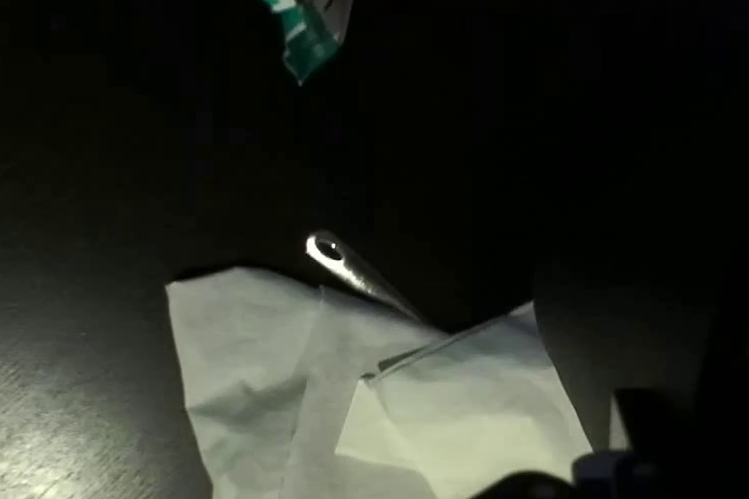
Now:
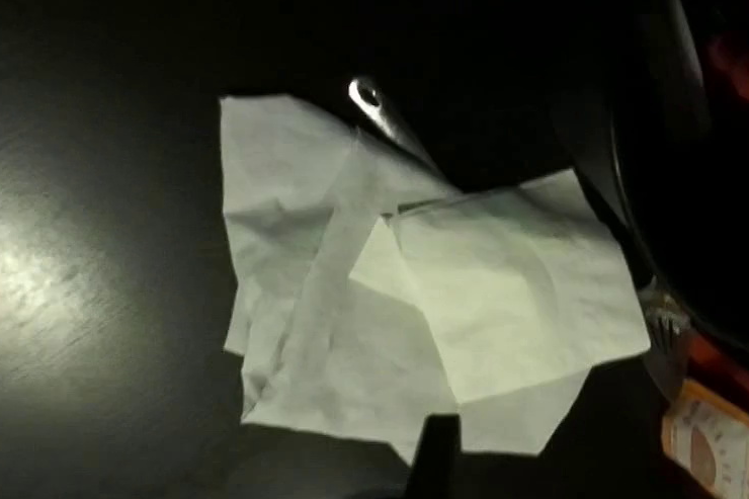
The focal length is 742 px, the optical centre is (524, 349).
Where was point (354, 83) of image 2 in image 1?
[311, 239]
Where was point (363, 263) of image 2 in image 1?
[349, 434]
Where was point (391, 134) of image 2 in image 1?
[360, 285]
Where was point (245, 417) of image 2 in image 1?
out of view
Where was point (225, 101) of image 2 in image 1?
[171, 287]
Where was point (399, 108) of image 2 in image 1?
[364, 257]
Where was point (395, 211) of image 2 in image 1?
[375, 370]
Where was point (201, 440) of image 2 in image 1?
out of view
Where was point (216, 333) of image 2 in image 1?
out of view
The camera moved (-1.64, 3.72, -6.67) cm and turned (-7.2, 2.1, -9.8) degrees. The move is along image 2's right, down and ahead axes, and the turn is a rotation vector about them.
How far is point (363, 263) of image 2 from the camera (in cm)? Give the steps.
In image 1: (349, 434)
Lens distortion: small
Without the rotation = (349, 434) rotated by (7.2, -2.1, 9.8) degrees = (317, 308)
Disparity in x = 317 - 363 = -46 px
Pixels from centre = 317 - 524 = -207 px
Depth = (focal length * move right - pixels from centre * move ahead) / disparity = (742 * (-1.64) - (-207) * (-6.67)) / (-46) = (-1216.88 - 1380.69) / (-46) = -2597.57 / (-46) = 56.5 cm
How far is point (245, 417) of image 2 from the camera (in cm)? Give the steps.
In image 1: out of view, so can't triangulate
Estimated depth: about 57.0 cm
